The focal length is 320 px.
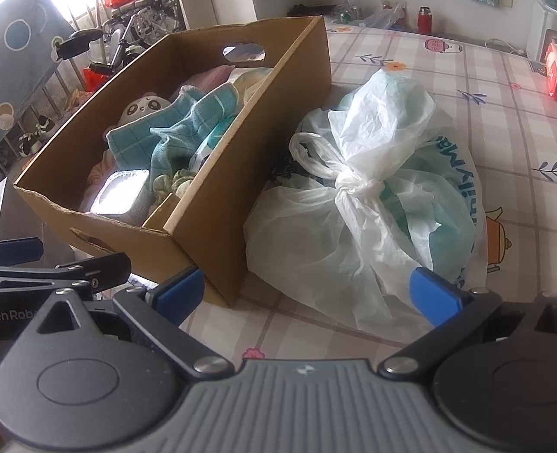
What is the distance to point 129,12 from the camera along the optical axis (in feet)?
5.060

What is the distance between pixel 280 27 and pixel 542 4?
1.595m

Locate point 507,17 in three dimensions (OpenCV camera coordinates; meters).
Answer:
(1.257, -1.138, 1.168)

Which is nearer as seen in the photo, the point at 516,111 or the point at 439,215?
the point at 439,215

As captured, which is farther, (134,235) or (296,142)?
(296,142)

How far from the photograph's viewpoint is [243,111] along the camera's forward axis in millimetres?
261

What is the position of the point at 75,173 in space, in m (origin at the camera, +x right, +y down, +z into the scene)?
(-0.281, -0.064, 0.379)

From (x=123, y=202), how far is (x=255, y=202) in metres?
0.142

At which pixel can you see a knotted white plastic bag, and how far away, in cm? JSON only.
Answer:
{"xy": [366, 190], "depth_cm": 21.1}

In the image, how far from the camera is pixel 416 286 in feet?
0.371

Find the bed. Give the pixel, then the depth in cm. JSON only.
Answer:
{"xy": [517, 112], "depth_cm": 35.3}

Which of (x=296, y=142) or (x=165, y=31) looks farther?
(x=165, y=31)

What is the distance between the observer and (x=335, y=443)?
40 millimetres

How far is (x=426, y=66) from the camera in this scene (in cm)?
46.4

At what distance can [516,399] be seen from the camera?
1.56 inches

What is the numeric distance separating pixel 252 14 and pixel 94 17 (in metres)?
1.441

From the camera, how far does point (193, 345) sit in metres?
0.067

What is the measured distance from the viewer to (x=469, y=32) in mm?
1381

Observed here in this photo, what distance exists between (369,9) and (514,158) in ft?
5.855
